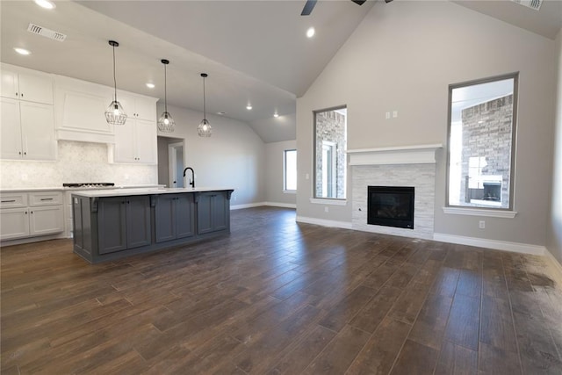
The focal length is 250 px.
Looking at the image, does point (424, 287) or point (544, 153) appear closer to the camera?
point (424, 287)

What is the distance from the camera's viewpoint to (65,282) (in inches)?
111

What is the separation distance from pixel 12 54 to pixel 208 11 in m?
3.34

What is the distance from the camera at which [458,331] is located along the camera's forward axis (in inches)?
74.7

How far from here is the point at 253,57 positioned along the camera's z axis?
14.6ft

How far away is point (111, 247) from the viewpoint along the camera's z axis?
3531 mm

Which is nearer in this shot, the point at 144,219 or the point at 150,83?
the point at 144,219

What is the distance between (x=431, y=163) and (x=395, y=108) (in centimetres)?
125

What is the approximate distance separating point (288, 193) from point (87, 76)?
6564mm

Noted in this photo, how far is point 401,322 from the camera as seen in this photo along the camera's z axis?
2014mm

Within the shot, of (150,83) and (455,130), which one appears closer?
(455,130)

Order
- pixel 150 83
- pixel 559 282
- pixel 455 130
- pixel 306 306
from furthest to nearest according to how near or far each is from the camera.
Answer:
pixel 150 83, pixel 455 130, pixel 559 282, pixel 306 306

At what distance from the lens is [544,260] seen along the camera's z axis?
3404mm

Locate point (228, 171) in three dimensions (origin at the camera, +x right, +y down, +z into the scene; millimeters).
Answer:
(-1827, -553, 8664)

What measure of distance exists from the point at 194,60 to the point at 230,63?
23.8 inches

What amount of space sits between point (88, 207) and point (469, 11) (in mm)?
6576

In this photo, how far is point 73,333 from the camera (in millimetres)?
1897

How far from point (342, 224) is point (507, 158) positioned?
3038 millimetres

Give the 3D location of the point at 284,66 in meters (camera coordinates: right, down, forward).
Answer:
(0.06, -2.42, 4.95)

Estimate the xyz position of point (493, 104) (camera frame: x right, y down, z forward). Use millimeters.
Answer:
(3480, -1355, 4066)

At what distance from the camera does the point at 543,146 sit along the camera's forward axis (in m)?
3.57

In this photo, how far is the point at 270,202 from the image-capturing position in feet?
32.7

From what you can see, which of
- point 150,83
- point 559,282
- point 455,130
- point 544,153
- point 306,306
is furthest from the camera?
point 150,83
